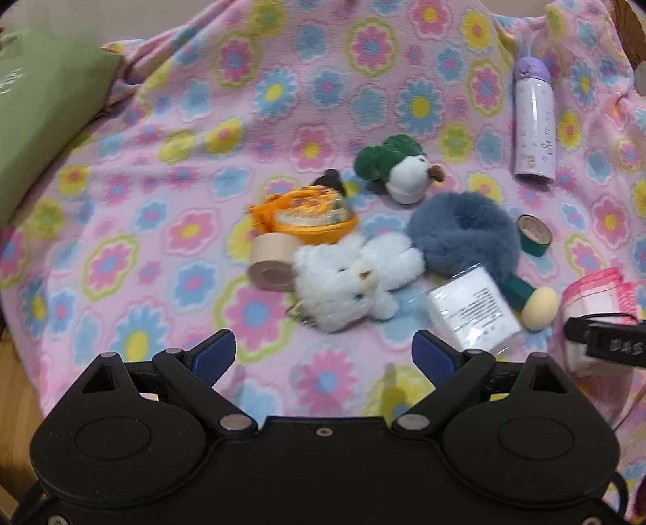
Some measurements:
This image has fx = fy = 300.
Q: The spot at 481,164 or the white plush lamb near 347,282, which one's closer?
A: the white plush lamb near 347,282
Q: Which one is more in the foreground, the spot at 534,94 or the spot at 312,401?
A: the spot at 312,401
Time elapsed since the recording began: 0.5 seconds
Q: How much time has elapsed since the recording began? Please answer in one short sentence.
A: The elapsed time is 0.5 seconds.
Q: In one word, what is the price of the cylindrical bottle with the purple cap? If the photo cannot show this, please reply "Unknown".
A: Unknown
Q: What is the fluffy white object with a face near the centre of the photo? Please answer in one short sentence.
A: It is a white plush toy animal.
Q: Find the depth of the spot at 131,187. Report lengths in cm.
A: 30.3 cm
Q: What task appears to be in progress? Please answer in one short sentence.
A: A gripper appears to be positioned over assorted small items on a fabric surface, possibly to pick one up.
